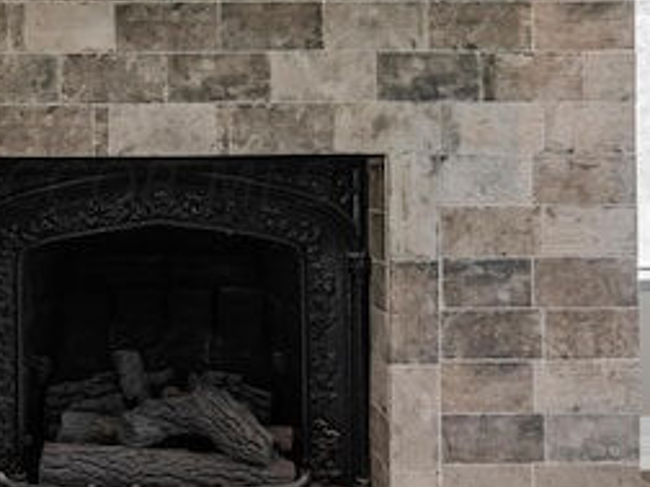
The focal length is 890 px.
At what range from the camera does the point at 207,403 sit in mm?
2077

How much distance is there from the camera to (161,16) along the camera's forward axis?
6.10ft

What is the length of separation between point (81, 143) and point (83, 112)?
67 mm

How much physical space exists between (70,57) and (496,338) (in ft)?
3.61

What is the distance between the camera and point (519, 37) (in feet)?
6.60

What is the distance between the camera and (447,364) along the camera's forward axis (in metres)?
2.03

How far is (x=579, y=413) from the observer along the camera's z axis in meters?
2.09

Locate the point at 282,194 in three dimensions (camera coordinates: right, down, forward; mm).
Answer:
(-103, -114, 2050)

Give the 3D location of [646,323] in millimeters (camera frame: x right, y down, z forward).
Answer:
(925, 227, 2879)

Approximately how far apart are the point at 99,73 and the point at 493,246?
3.05 feet

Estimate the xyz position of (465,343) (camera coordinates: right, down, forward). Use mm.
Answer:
(291, 213, 2038)

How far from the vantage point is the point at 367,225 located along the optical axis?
6.92 ft

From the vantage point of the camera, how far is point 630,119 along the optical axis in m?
2.07

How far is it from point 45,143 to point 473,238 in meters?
0.95

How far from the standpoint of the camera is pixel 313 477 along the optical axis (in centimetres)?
219

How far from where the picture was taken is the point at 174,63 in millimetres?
1872

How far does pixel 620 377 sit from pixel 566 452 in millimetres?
200

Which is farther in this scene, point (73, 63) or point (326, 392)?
point (326, 392)

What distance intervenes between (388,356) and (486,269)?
28cm
